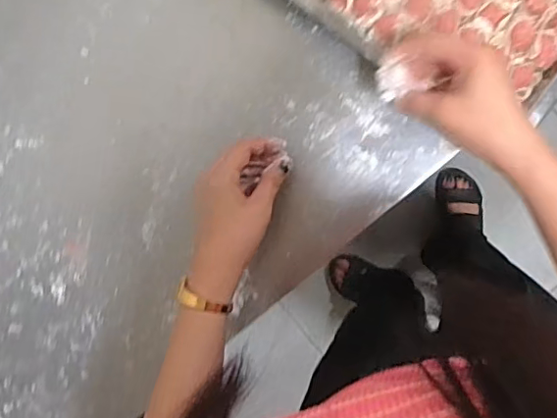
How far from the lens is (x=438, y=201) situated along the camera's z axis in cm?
127.7

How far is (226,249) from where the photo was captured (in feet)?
1.530

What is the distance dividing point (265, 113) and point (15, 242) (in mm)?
294

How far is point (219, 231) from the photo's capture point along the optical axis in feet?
1.533

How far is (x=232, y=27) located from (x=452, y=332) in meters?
0.952

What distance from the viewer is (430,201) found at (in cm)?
128.9

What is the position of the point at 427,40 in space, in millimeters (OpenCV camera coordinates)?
(114, -128, 411)

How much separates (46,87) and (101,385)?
31.0 centimetres

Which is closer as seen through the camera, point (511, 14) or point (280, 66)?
point (511, 14)

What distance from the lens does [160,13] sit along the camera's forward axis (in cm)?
55.3

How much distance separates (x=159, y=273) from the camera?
0.572 meters

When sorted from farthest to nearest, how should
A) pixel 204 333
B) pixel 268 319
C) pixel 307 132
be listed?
pixel 268 319 > pixel 307 132 > pixel 204 333

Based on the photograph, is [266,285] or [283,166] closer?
[283,166]

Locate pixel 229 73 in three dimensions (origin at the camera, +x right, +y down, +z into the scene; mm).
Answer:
(-48, -137, 552)

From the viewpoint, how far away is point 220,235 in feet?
1.532

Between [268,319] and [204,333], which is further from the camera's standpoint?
[268,319]

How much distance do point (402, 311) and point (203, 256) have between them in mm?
916

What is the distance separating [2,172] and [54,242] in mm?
92

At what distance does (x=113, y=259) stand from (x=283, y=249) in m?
0.174

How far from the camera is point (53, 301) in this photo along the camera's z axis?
58.7 cm

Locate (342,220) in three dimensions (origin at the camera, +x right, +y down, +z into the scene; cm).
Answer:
(6.4, 1.1, 54.8)

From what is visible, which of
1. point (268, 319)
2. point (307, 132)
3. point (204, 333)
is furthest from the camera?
point (268, 319)

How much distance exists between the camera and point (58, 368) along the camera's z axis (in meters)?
0.589
